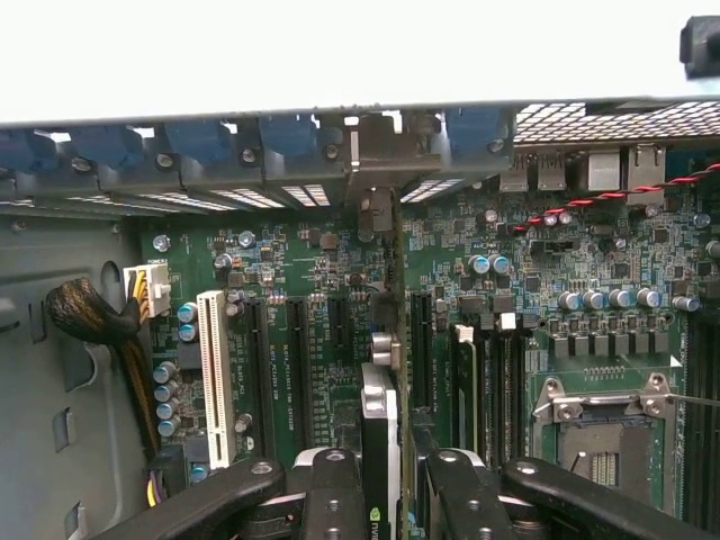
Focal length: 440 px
Q1. The spot at (510, 338) nearer to the lens than the spot at (53, 459)? Write 1 for yes and 0 for no.
A1. 0

Q2. How far is the spot at (136, 460) from me, looking through this camera? In meters, please.
A2. About 0.215 m.

Q3. Which one's nearer, the spot at (174, 142) or the spot at (493, 273)?
A3. The spot at (174, 142).

